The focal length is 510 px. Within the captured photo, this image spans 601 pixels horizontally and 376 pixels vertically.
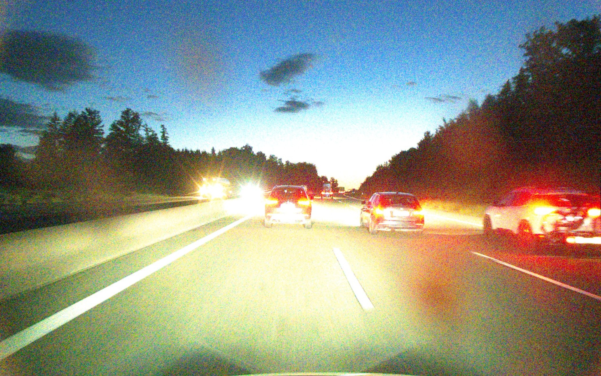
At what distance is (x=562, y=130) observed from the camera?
45.8 m

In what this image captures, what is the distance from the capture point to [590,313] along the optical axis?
6.49 metres

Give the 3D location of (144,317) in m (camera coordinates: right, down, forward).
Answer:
(-1.89, 1.48, 5.93)

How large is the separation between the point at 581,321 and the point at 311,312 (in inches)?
127

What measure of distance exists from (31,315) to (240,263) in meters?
4.68

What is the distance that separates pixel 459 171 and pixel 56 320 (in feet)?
197

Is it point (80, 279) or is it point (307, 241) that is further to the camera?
point (307, 241)

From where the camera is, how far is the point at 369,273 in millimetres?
9238

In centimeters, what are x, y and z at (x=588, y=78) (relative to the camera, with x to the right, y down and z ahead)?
(3843, -1381, 6867)

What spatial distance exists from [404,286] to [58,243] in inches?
227

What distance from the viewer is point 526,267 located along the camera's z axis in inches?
401

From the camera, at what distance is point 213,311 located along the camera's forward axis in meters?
6.25

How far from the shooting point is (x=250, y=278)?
866cm

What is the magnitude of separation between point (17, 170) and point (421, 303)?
6598cm

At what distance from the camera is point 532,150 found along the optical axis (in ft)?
174

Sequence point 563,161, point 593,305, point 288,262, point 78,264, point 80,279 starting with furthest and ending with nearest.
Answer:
point 563,161 > point 288,262 > point 78,264 > point 80,279 > point 593,305

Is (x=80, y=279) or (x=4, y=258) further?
(x=80, y=279)

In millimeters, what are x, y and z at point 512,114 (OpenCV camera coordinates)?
(31220, -10139, 76168)

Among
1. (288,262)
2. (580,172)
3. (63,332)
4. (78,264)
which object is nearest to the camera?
(63,332)

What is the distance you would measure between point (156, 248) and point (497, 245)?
30.4 feet

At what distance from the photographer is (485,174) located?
49.1 metres

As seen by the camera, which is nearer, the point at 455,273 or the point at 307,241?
the point at 455,273

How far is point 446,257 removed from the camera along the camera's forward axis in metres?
11.6
